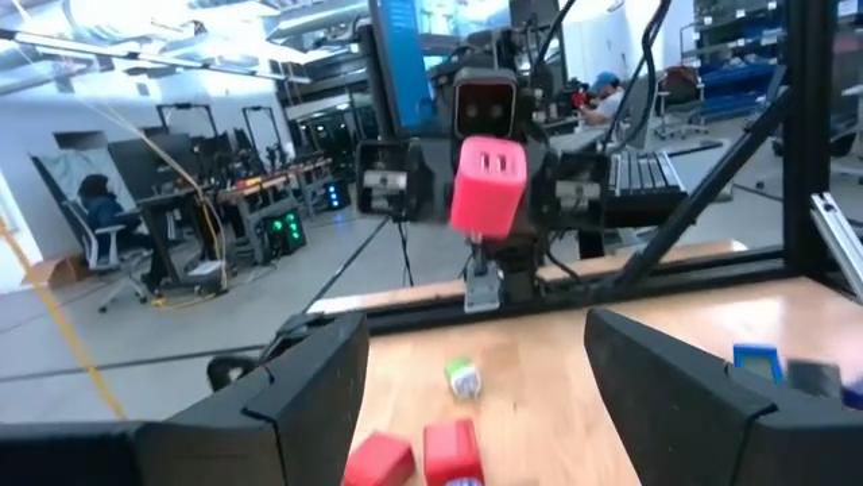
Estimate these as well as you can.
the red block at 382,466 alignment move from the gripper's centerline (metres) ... left by 0.05, down by 0.23
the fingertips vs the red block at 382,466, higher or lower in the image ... higher
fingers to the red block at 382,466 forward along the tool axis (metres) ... 0.17
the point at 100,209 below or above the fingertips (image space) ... above
